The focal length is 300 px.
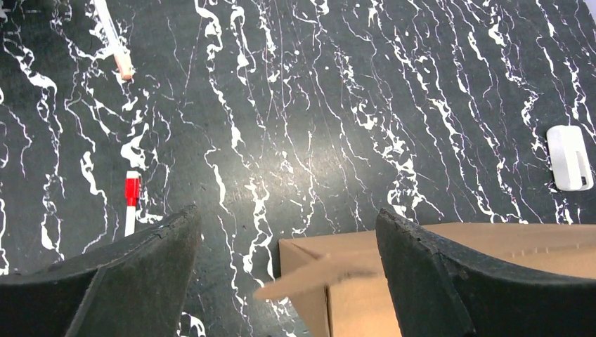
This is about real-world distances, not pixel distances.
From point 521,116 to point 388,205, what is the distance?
293 millimetres

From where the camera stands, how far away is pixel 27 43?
0.367 metres

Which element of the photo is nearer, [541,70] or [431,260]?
[431,260]

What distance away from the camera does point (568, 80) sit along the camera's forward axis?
534mm

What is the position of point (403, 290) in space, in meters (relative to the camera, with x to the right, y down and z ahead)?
(0.040, 0.043, 0.110)

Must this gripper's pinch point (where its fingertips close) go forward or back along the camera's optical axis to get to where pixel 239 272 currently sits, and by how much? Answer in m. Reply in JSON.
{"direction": "forward", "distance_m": 0.219}

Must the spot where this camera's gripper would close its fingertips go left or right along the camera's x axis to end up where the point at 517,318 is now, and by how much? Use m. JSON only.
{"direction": "right", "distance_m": 0.044}

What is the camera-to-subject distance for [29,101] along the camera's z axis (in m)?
0.356

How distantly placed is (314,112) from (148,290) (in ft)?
1.187

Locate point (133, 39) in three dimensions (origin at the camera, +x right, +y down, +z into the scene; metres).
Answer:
(-0.208, -0.173, 0.394)

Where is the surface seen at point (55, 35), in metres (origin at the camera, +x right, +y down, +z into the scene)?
(-0.296, -0.170, 0.376)

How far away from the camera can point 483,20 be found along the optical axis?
520 millimetres

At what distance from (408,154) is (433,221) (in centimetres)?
10.2

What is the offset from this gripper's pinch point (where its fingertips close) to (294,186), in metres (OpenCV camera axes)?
(0.005, 0.002, 0.252)

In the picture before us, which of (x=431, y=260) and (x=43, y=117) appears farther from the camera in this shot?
(x=43, y=117)

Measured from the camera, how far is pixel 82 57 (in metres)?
0.377

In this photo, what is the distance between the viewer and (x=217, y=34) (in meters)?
0.419

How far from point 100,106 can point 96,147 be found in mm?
53

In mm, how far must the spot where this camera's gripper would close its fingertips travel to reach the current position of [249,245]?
244

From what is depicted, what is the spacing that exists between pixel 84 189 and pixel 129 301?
334mm

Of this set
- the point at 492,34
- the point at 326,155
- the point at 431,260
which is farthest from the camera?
the point at 492,34

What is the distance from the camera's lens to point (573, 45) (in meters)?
0.552

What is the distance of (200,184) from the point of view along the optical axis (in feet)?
1.239

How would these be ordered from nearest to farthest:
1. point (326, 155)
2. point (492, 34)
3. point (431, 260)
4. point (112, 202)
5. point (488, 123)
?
point (431, 260), point (112, 202), point (326, 155), point (488, 123), point (492, 34)

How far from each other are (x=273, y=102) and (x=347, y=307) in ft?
0.955

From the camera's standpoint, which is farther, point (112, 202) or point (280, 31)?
point (280, 31)

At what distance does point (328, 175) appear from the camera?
16.26 inches
